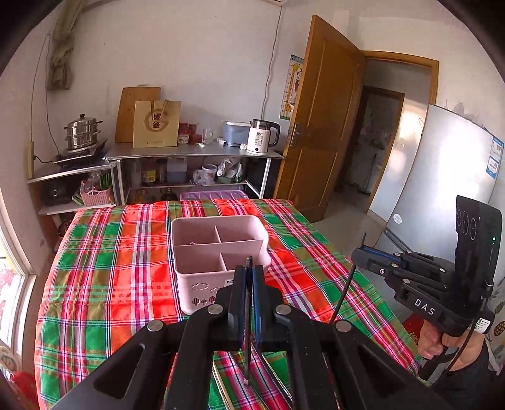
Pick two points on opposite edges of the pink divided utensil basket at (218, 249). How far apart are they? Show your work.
True span ≈ 15.3 cm
Edges: (174, 267), (269, 255)
Span in pixels = sqrt((269 - 174)^2 + (267 - 255)^2) = 96 px
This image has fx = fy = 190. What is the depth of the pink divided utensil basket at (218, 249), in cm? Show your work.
Depth = focal length * true span / span in pixels = 190 * 15.3 / 96 = 30.3 cm
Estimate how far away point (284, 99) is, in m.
1.535
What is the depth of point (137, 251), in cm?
39.3
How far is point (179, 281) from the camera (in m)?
0.258
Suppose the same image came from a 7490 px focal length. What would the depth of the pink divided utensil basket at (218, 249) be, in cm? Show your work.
Depth = focal length * true span / span in pixels = 7490 * 15.3 / 96 = 1193.7 cm
